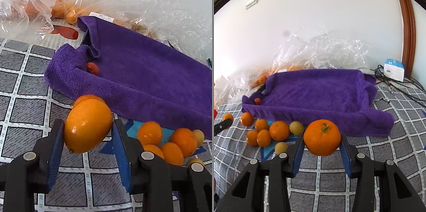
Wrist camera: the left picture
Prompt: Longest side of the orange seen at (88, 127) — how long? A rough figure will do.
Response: Looks like 4 centimetres.

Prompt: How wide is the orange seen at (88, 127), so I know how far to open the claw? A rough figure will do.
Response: About 3 centimetres.

